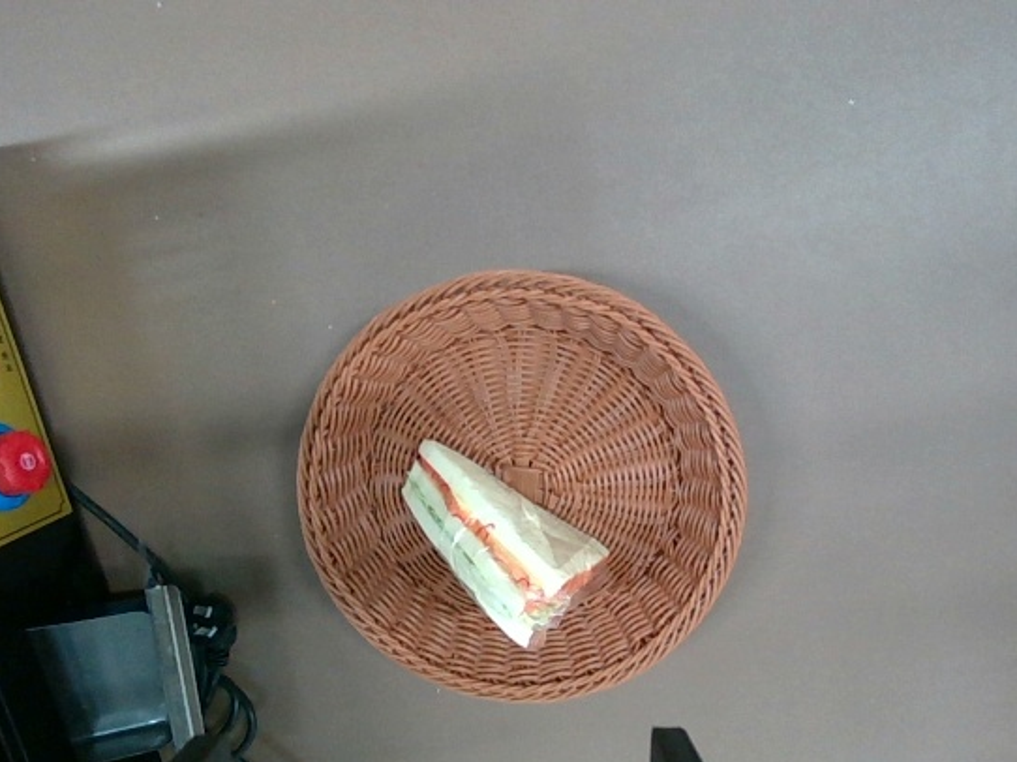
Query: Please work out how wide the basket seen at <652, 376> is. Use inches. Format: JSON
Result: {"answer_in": 11.5}
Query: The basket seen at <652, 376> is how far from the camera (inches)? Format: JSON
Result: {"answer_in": 18.8}
